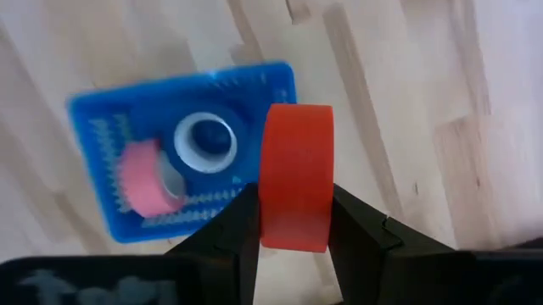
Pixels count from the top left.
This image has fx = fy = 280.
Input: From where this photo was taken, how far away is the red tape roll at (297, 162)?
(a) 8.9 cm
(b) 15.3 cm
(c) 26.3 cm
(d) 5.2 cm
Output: a
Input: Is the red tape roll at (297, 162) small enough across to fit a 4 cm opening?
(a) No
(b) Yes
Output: b
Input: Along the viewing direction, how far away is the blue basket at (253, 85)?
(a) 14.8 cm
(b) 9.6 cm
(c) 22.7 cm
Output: c
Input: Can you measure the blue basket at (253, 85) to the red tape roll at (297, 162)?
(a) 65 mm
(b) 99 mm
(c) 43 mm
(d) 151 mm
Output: d
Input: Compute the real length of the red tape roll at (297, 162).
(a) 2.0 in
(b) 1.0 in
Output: a
